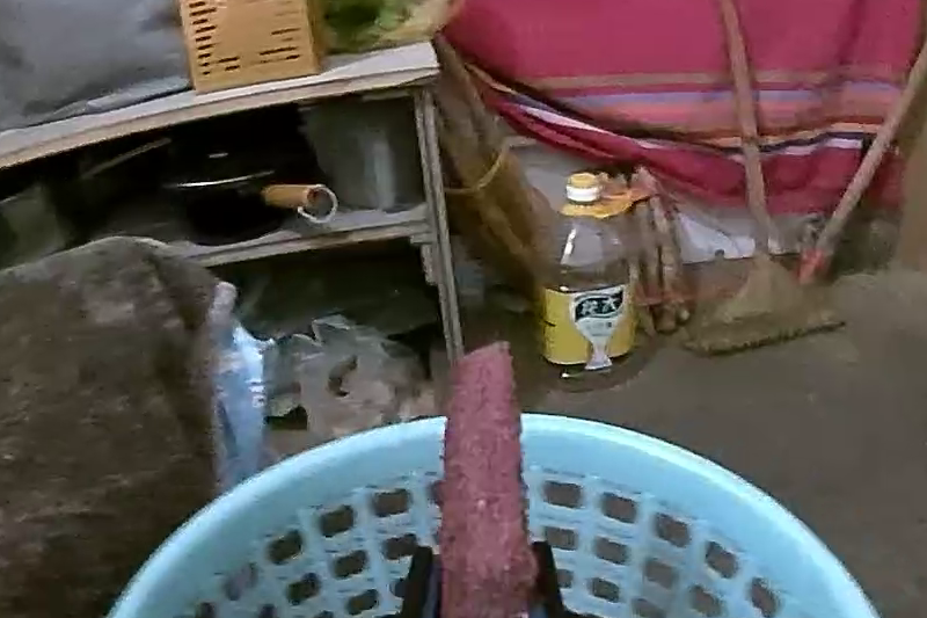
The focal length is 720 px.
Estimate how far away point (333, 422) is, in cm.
104.1
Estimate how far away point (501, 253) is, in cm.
115.3
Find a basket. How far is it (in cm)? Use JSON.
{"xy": [252, 28], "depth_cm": 70.0}
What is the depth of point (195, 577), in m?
0.23
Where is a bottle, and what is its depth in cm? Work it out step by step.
Pixel: (586, 300)
Edge pixels: (588, 173), (588, 384)
Span in pixels = 384 − 173 = 211 px
Real span ≈ 33.0 cm
Distance = focal length × real span ÷ span in pixels = 720 × 33.0 ÷ 211 = 112.6 cm
